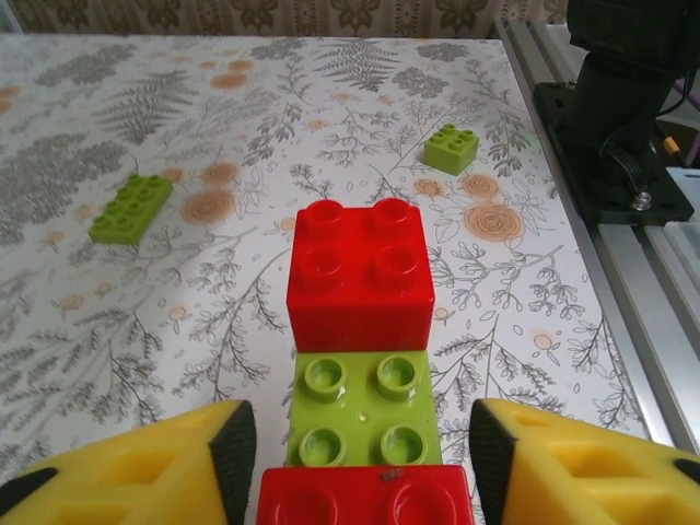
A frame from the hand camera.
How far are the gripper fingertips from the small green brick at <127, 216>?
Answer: About 25.9 centimetres.
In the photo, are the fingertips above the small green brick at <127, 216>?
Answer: No.
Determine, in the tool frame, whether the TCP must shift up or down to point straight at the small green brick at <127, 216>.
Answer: Down.
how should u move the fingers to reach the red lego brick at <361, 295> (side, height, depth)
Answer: 0.0 centimetres left; 2.7 centimetres up; 0.8 centimetres forward.
